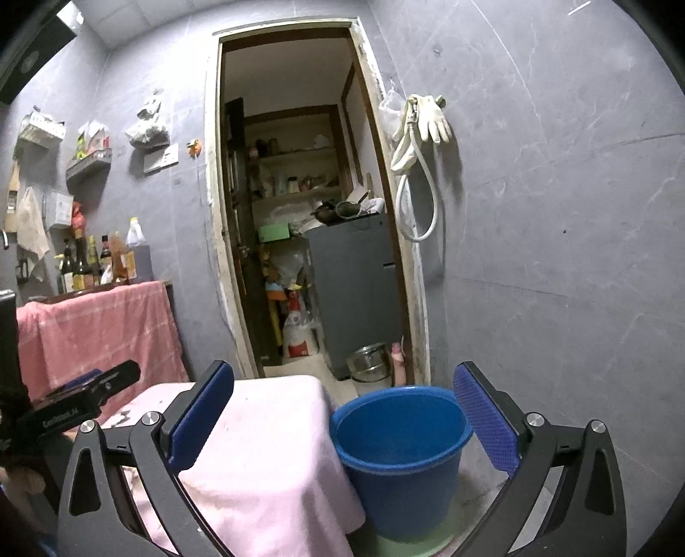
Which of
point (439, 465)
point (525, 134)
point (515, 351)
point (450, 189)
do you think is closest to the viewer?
point (439, 465)

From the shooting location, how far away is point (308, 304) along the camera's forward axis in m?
1.942

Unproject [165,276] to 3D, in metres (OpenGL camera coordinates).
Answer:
(-0.675, 0.034, -0.858)

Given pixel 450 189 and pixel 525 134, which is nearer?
pixel 525 134

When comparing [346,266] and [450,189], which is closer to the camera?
[450,189]

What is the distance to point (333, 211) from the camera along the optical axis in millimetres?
1440

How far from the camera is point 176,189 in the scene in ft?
2.733

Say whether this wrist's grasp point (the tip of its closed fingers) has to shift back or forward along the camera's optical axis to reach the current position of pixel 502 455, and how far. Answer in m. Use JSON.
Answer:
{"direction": "back", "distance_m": 0.069}

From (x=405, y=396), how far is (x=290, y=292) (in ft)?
4.892

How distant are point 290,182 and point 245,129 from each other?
71.2 centimetres

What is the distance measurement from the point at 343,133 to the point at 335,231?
4.226 feet

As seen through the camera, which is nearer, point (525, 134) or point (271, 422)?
point (271, 422)

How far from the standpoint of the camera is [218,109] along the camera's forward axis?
0.863 m

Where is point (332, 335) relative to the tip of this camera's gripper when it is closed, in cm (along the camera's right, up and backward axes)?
(-4.0, -22.6, -124.2)

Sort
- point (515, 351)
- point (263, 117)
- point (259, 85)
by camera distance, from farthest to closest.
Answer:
point (263, 117) > point (259, 85) > point (515, 351)

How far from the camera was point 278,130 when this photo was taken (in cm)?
207.5

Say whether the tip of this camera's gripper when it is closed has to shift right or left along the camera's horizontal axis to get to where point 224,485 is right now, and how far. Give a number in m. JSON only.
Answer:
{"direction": "left", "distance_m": 0.137}

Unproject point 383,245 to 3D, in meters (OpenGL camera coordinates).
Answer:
(0.237, 0.214, -1.384)

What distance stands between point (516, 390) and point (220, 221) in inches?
45.50

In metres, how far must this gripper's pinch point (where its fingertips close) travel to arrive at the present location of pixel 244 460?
0.272

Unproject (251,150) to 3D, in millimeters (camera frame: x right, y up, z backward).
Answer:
(-781, 1202, -2037)

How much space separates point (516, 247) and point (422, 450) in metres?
0.560

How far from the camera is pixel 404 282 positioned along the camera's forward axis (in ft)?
3.497

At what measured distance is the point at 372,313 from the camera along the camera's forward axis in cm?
139.9

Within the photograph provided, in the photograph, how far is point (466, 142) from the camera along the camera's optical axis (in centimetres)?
65.7

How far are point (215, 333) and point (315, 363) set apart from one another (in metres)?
0.922

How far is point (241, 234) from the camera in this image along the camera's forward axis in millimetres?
1680
